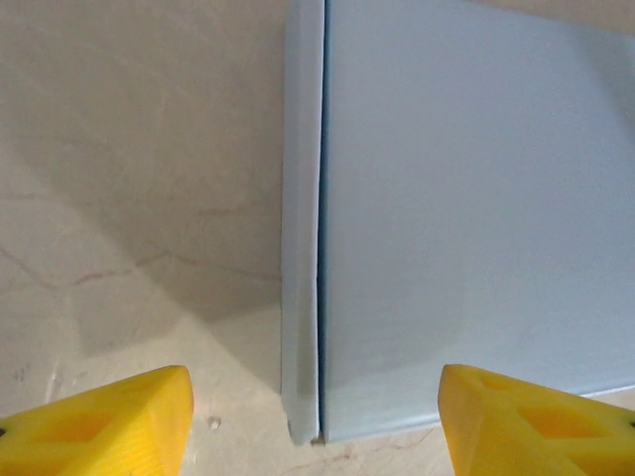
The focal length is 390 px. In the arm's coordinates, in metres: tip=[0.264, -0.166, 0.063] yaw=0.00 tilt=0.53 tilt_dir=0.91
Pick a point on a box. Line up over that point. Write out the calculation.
Box: at (459, 198)
Where the gripper would land: (295, 364)
Offset right in the image ≈ 0.057 m
Offset up in the image ≈ 0.047 m
Image right, in the arm's axes = (cos(yaw), sin(yaw)) = (cos(0.00), sin(0.00)) = (1.000, 0.000)
Image up, in the arm's axes = (-sin(yaw), cos(yaw)) = (0.000, 1.000)
Move = offset right * image right + offset up * image up = 0.057 * (1.000, 0.000) + 0.047 * (0.000, 1.000) = (0.057, 0.047) m
Goal = tip + move = (0.264, -0.166) + (0.057, 0.047) = (0.321, -0.119) m
Distance to move = sqrt(0.057^2 + 0.047^2) = 0.074 m
Lined up before the move (within 0.02 m)? 0.074 >= 0.02, so no
